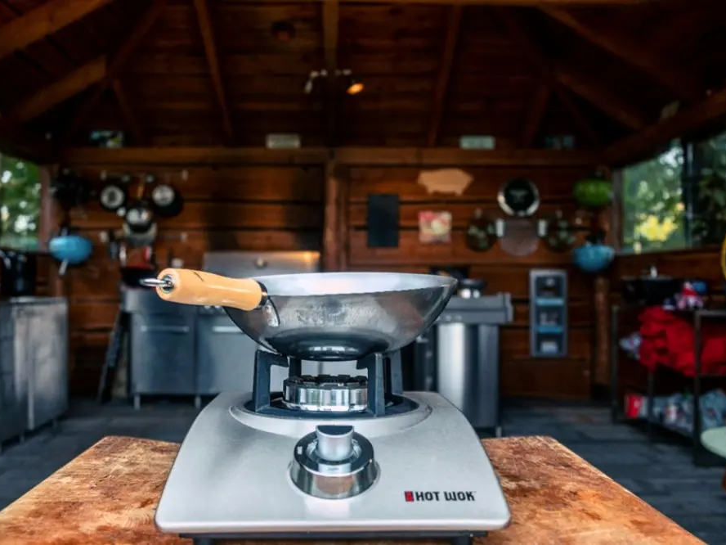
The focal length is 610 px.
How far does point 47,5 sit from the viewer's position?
149 inches

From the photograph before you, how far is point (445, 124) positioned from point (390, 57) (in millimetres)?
944

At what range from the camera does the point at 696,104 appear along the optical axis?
13.6 feet

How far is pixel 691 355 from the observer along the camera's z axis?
11.9ft

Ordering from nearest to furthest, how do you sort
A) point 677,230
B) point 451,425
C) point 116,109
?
point 451,425 < point 677,230 < point 116,109

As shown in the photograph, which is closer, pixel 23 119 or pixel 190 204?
pixel 23 119

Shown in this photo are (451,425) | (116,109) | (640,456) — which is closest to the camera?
(451,425)

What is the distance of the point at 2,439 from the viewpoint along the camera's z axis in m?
3.66

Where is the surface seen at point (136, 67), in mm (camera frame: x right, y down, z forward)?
(-1874, -1691, 5030)

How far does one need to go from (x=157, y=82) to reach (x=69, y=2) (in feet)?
4.71

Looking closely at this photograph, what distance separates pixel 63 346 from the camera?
454cm

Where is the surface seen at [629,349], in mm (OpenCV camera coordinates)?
(1918, 557, 4415)

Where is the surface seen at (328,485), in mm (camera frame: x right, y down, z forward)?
(-32, 196, 562)

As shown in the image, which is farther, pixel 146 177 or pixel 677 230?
pixel 146 177

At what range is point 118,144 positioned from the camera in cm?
566

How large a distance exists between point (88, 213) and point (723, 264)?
5.16 meters

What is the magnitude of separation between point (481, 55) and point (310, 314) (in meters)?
4.87

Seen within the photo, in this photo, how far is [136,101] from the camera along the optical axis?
536 cm

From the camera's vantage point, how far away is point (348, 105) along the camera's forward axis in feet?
17.8

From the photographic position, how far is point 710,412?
3.67m

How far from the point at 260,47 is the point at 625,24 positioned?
9.05ft

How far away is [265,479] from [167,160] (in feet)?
18.1
